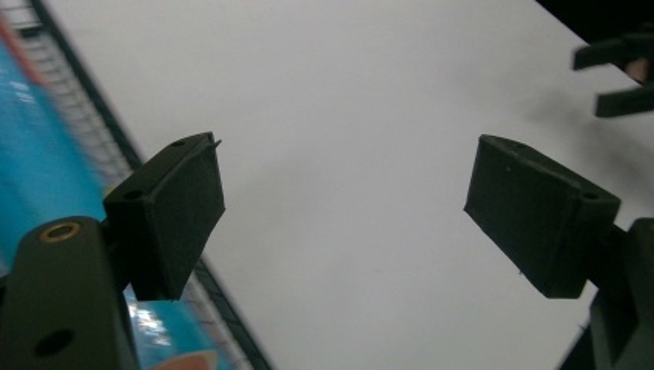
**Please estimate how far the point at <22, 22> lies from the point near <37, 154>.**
distance from the point at <22, 22> to the point near <37, 154> is roughly 0.129 metres

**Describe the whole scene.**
A plain white surface fills the middle of the view, with the black jaws of a gripper coming in from both sides. On the left, past a dark edge, there is something shiny and blue next to a pale wire grid. The picture is somewhat blurry, and another dark pronged part shows at the top right.

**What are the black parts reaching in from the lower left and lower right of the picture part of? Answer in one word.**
Gripper

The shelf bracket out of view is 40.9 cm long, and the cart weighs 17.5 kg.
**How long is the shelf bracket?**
The shelf bracket is 40.9 cm long.

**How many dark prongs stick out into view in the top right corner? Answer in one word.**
Two

